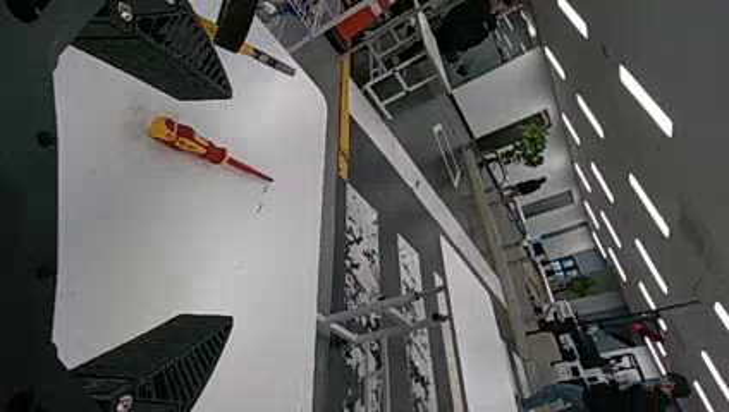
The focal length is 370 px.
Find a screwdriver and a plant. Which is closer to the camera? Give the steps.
Screwdriver: at (171, 133), depth ≈ 41.5 cm
Plant: at (526, 150), depth ≈ 825.9 cm
Compare the depths: 41.5 < 825.9
Answer: screwdriver
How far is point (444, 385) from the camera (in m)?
2.803
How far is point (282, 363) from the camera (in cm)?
46.8
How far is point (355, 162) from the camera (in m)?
2.880
